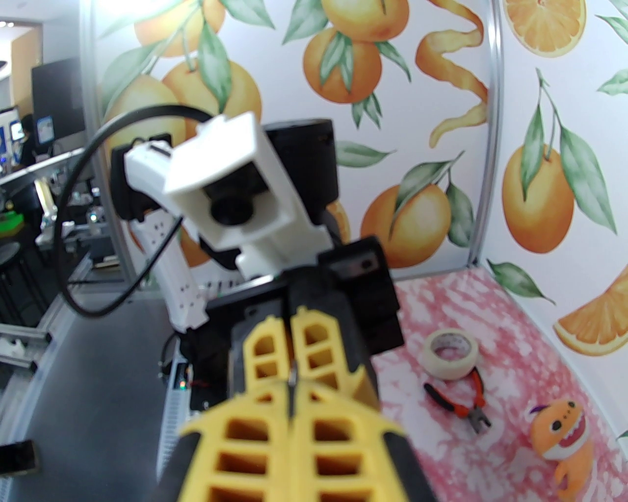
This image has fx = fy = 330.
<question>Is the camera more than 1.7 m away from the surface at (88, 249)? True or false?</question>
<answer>False</answer>
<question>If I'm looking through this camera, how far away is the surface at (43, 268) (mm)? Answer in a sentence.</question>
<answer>The surface at (43, 268) is at a depth of 2510 mm.</answer>
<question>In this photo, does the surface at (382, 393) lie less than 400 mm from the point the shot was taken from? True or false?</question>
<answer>False</answer>
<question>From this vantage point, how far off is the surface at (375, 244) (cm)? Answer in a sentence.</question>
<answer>From where the picture was taken, the surface at (375, 244) is about 16.2 cm away.</answer>
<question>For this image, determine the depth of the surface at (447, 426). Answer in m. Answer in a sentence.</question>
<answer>The surface at (447, 426) is at a depth of 0.437 m.</answer>
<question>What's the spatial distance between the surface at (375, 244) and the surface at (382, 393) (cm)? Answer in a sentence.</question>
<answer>As the crow flies, the surface at (375, 244) to the surface at (382, 393) is 47.2 cm.</answer>
